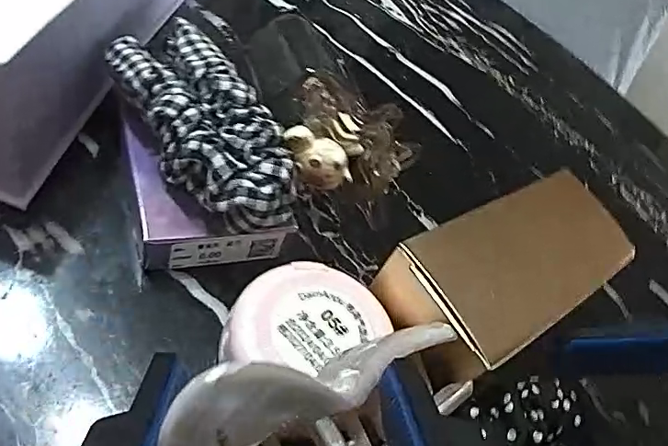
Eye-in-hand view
The checked scrunchie at pixel 222,152 is at a depth of 16.4 cm.
The estimated width of the checked scrunchie at pixel 222,152 is 3.3 cm.
